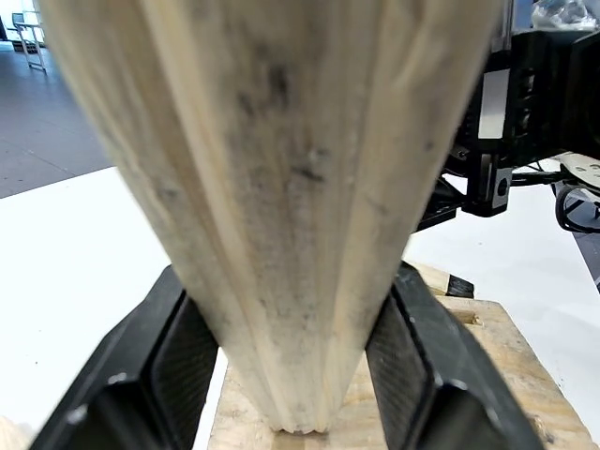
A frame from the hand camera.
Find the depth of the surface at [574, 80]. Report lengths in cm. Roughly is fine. 11 centimetres
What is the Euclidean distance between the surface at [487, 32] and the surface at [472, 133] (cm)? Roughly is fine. 11 centimetres
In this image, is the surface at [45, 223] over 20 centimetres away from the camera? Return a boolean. True
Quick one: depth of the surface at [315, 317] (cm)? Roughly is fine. 6 centimetres
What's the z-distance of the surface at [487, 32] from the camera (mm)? 34 millimetres
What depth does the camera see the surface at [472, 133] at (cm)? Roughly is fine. 12 centimetres
